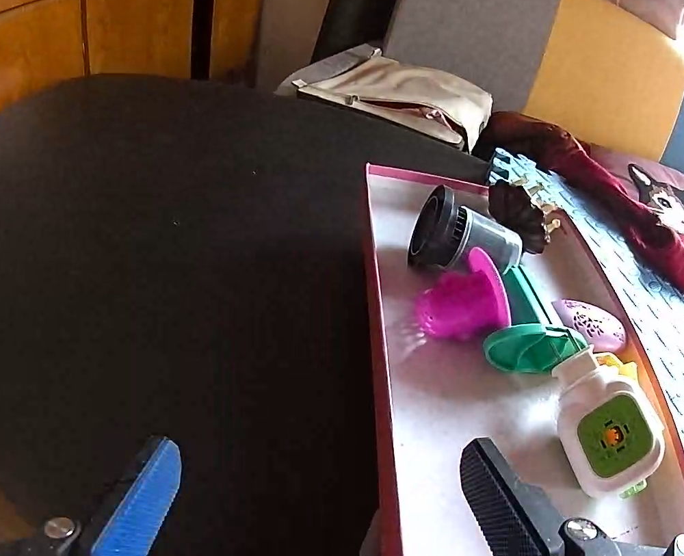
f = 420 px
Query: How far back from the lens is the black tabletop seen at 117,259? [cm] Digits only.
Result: 28.0
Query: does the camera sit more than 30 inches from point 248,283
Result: No.
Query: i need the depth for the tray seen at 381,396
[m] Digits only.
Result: 0.181
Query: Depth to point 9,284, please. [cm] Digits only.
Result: 24.5
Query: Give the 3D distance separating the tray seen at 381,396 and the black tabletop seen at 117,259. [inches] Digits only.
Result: 8.6
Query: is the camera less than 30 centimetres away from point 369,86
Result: No.
